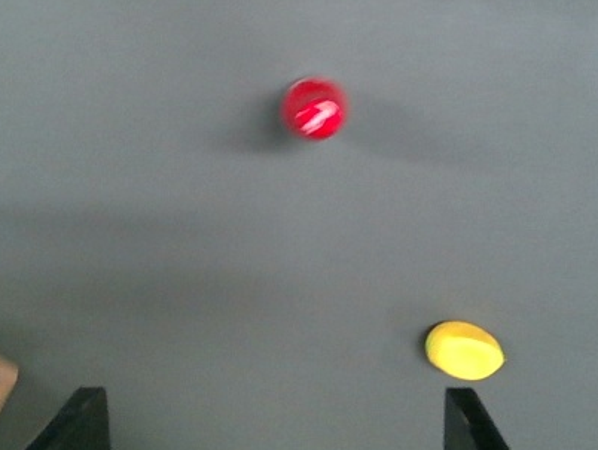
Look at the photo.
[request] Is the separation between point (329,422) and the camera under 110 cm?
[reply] Yes
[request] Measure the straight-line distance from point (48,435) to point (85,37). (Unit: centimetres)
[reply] 51.9
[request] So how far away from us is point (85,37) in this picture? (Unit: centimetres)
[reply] 55.8
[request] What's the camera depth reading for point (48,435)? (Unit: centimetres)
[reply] 11.9
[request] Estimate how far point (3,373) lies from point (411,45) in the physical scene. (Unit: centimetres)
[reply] 56.3
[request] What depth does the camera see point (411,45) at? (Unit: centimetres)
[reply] 56.7
